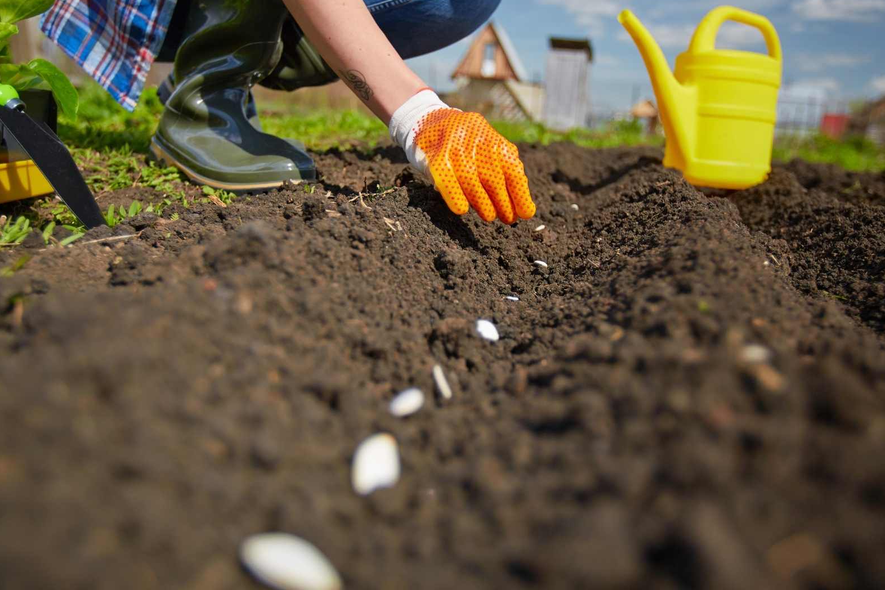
From where this photo was taken, how far away is the orange dotted work glove located at (463, 159)?
(a) 37.3 centimetres
(b) 68.1 centimetres
(b)
What depth would a depth sensor at the camera report for the glove cuff located at (411, 124)?
(a) 146.6 centimetres
(b) 49.6 centimetres
(c) 71.2 centimetres
(d) 102.2 centimetres
(c)
In this photo, does the yellow watering can located at (715, 101) lie less than 40 centimetres from the point the shot was taken from?
(a) No
(b) Yes
(a)
In terms of distance to the camera, which is greater: pixel (595, 434) or the watering can spout located at (664, 92)?
(a) pixel (595, 434)
(b) the watering can spout located at (664, 92)
(b)
